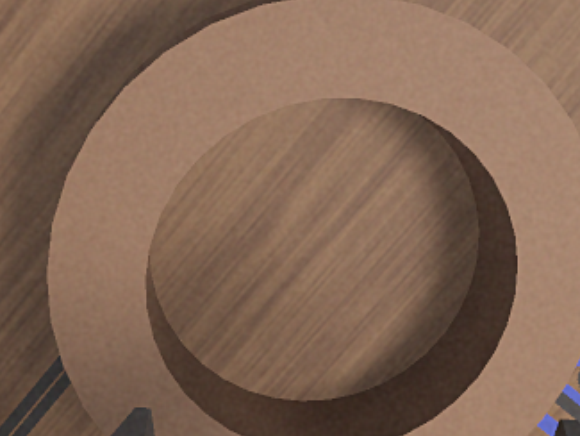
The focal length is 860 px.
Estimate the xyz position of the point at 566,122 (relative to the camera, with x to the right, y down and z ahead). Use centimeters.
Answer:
(5.4, -1.9, 17.0)

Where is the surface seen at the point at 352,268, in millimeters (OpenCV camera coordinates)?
(14, 12, 199)

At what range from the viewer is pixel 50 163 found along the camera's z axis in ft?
0.603

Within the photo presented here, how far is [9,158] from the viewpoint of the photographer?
0.182 m

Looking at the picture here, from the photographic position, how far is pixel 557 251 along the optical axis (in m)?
0.177

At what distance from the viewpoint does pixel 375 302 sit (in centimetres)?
20.2

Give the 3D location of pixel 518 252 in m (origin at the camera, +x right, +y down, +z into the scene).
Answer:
(0.047, 0.007, 0.176)

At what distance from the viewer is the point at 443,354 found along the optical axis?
0.656ft

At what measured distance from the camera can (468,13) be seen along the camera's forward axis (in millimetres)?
186

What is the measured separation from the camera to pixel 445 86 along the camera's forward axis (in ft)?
0.542

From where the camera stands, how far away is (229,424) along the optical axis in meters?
0.182

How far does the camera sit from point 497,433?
0.615ft
